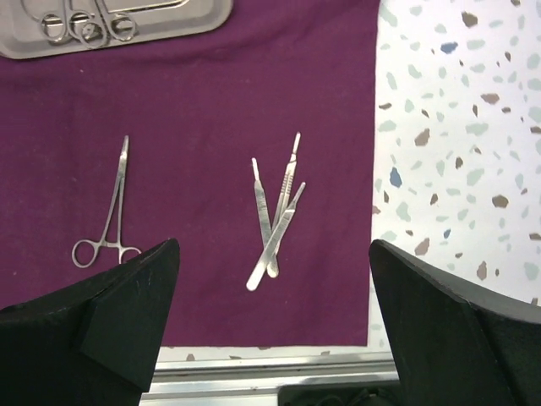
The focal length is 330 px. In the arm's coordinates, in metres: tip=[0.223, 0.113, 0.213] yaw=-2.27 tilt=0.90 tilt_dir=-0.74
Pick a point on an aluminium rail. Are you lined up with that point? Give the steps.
Aluminium rail: at (270, 372)
Where the gripper would land if lowered straight down: (266, 230)
Gap right in the picture ≈ 0.005 m
Gap up in the picture ≈ -0.152 m
Picture right, in the arm's axes = (cos(yaw), sin(yaw)) = (cos(-2.27), sin(-2.27)) = (-0.644, -0.765)
Picture up, in the arm's axes = (-sin(yaw), cos(yaw)) = (0.765, -0.644)
Move = gap right × picture right + gap up × picture up = 0.005 × (-0.644, -0.765) + (-0.152) × (0.765, -0.644) = (-0.119, 0.094) m
Target = tip + move = (0.223, 0.113) + (-0.119, 0.094) = (0.104, 0.207) m
Distance to move = √((-0.119)² + 0.094²) = 0.152 m
Lined up (within 0.02 m)? 0.152 ≥ 0.02, so no
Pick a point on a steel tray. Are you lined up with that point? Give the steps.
Steel tray: at (25, 50)
Where the gripper would land if lowered straight down: (266, 230)
Gap right in the picture ≈ -0.238 m
Gap up in the picture ≈ 0.179 m
Picture right, in the arm's axes = (cos(yaw), sin(yaw)) = (cos(-2.27), sin(-2.27)) = (-0.644, -0.765)
Picture up, in the arm's axes = (-sin(yaw), cos(yaw)) = (0.765, -0.644)
Move = gap right × picture right + gap up × picture up = -0.238 × (-0.644, -0.765) + 0.179 × (0.765, -0.644) = (0.290, 0.067) m
Target = tip + move = (0.223, 0.113) + (0.290, 0.067) = (0.513, 0.180) m
Distance to move = √(0.290² + 0.067²) = 0.298 m
Lined up (within 0.02 m)? 0.298 ≥ 0.02, so no
